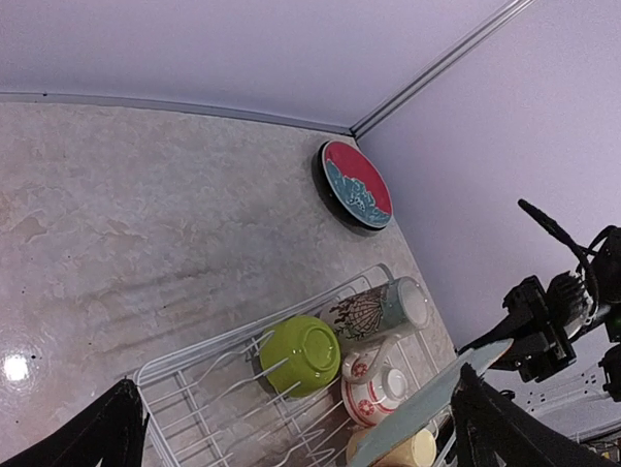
Input: Suppose a robot must pull the rack at column 216, row 410, not push it, so it ends up further off-centre in the image. Which side of the rack at column 216, row 410 should the gripper hold, left or right?
Output: left
Input: In the camera's view, which direction should the gripper travel to reach the tall cream printed mug at column 367, row 321, left or right?
Output: right
